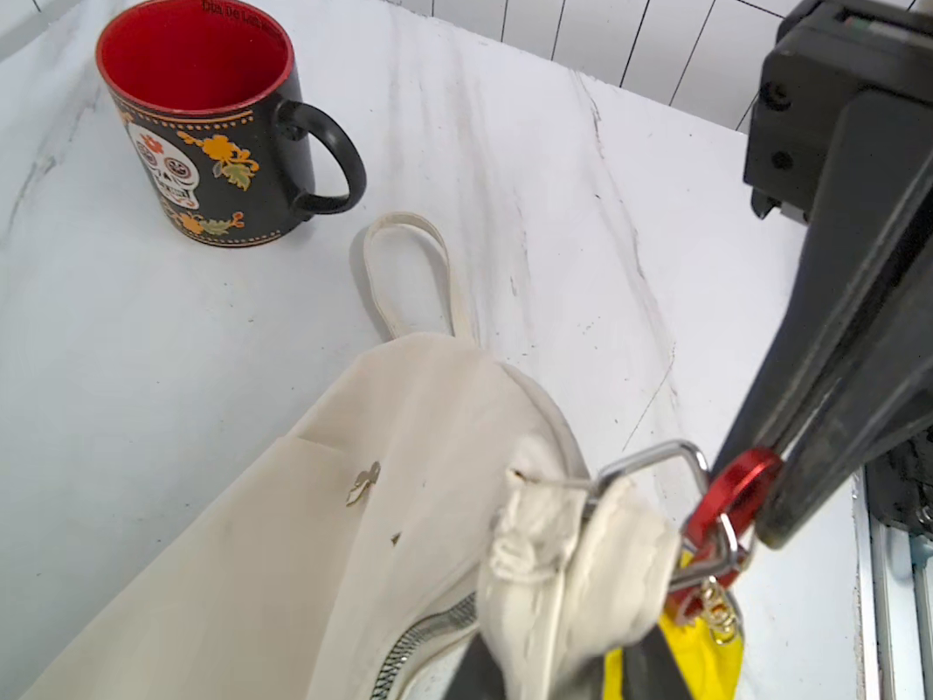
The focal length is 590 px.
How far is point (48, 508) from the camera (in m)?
0.298
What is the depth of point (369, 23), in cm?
54.9
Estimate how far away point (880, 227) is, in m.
0.108
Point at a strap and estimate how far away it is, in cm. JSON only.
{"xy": [418, 221], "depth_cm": 43.9}
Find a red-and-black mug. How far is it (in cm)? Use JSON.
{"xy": [196, 61], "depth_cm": 37.4}
